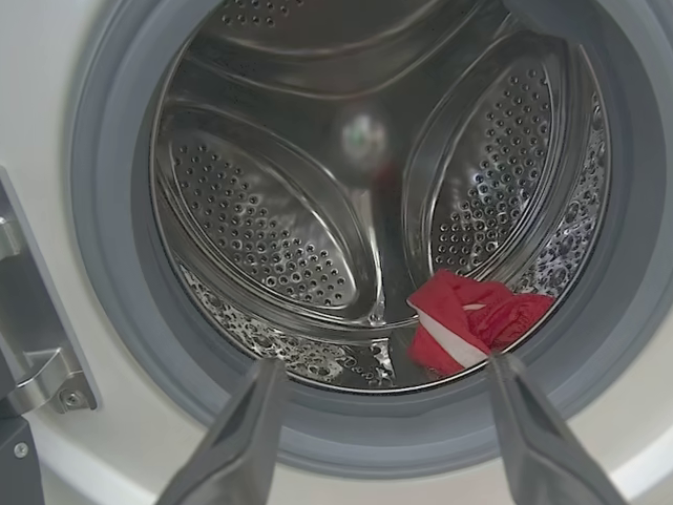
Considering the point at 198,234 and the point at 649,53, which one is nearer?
the point at 649,53

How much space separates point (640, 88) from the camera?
228 mm

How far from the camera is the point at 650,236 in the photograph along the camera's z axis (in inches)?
10.17

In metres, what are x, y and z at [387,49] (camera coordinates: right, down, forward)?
(0.047, -0.185, 0.479)

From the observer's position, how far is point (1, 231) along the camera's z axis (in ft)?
0.79

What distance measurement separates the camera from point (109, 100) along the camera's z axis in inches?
8.84

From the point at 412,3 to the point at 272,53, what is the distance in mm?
135

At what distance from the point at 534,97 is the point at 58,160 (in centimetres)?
43.7

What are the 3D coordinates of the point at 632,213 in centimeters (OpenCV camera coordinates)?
(15.9, -2.1, 26.6)

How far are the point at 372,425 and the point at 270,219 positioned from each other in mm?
312

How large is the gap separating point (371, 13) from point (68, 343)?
0.36 m

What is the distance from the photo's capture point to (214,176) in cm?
56.7

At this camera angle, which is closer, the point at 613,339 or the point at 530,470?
the point at 530,470

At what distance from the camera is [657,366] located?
287mm

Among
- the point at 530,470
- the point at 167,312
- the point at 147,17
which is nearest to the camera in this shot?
the point at 530,470

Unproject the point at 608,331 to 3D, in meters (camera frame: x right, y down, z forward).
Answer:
(0.153, 0.045, 0.278)

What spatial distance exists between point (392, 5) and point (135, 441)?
1.292 feet

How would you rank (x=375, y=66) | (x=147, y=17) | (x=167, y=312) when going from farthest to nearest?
(x=375, y=66)
(x=167, y=312)
(x=147, y=17)

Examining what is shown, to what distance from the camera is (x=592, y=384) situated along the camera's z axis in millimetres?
288

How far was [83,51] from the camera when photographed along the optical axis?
0.22m

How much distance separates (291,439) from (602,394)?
0.620ft

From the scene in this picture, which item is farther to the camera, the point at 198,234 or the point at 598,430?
the point at 198,234

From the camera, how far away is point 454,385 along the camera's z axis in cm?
35.5
